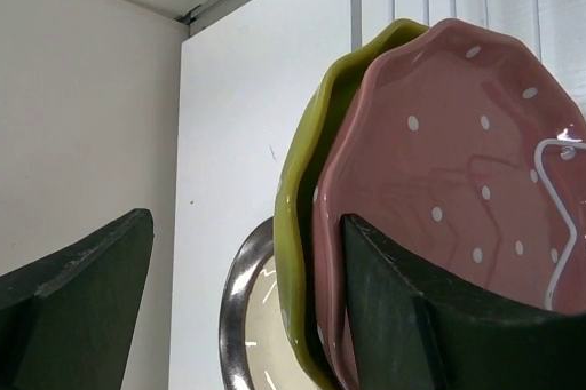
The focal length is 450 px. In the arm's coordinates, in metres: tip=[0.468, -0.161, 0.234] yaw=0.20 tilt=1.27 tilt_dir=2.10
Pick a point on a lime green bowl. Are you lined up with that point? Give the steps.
Lime green bowl: pixel (325, 111)
Going straight down, the gripper lands at: (485, 251)
Gap right in the image: about 0.022 m, ignoring height (the point only appears left of the landing spot because of the viewpoint)
Gap up in the image: about 0.038 m
Image right, in the arm's axes = (cos(yaw), sin(yaw)) = (cos(0.20), sin(0.20)) = (0.980, 0.199)
Image up, in the arm's axes = (-sin(yaw), cos(yaw)) = (-0.199, 0.980)
Move = gap right * image right + gap up * image up = 0.022 * (0.980, 0.199) + 0.038 * (-0.199, 0.980) = (0.014, 0.042) m
Goal = tip + move = (0.468, -0.161) + (0.014, 0.042) = (0.482, -0.119) m
Length of the move = sqrt(0.014^2 + 0.042^2) = 0.044 m
Lined up (within 0.02 m)? 0.044 >= 0.02, so no
